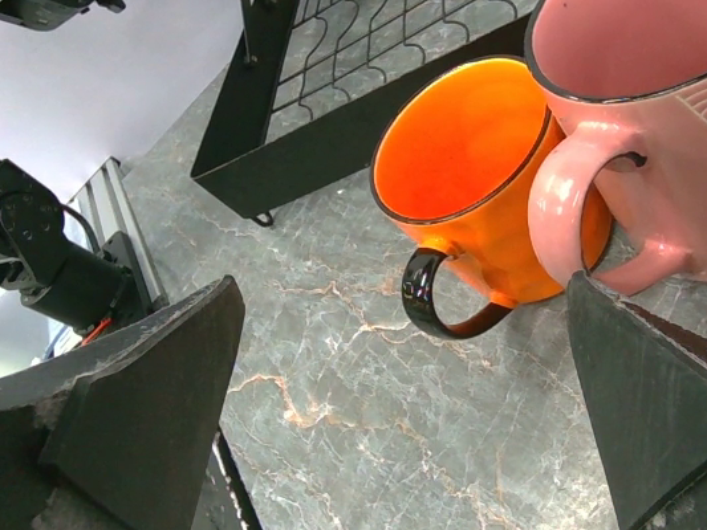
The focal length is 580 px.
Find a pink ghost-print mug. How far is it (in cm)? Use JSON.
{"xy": [698, 77], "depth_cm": 14.8}
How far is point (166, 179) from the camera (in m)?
0.614
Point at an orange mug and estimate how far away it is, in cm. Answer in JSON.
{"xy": [472, 170], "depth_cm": 28.5}
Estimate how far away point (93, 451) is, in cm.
7.9
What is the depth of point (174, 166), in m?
0.619
